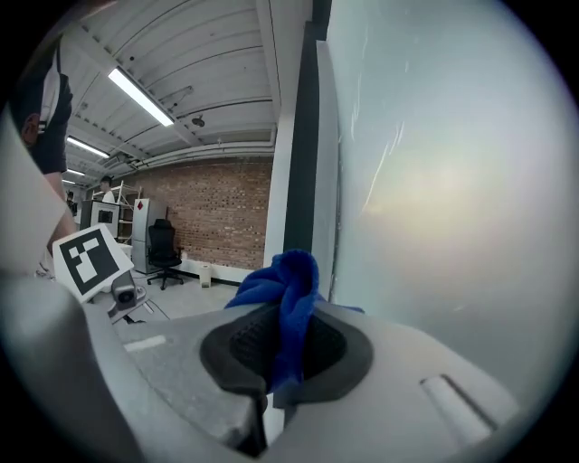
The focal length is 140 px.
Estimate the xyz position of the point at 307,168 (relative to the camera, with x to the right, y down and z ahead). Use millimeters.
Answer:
(36, -142, 295)

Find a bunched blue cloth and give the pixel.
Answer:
[285,290]

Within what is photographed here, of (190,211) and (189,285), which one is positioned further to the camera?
(190,211)

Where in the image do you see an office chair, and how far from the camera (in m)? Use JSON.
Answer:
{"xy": [164, 243], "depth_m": 1.842}

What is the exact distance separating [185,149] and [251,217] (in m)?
2.042

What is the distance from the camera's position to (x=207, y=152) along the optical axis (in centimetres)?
218.8

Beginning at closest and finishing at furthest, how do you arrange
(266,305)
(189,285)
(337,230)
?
(266,305), (337,230), (189,285)

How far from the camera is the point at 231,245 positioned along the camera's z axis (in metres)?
2.400

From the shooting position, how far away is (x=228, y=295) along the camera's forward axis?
1980 mm

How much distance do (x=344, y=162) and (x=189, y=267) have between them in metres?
3.168

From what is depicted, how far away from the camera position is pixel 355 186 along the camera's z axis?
20.8 centimetres

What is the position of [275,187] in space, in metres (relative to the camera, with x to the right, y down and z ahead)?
(-0.155, -0.424, 1.301)

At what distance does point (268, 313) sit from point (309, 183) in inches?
10.77

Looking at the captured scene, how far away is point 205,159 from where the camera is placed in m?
2.442

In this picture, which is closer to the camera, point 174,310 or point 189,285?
point 174,310

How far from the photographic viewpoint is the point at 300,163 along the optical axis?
0.295 m

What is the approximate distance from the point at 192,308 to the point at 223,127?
2980mm

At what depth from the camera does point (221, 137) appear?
220.8 cm

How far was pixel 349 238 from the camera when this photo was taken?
0.225 metres
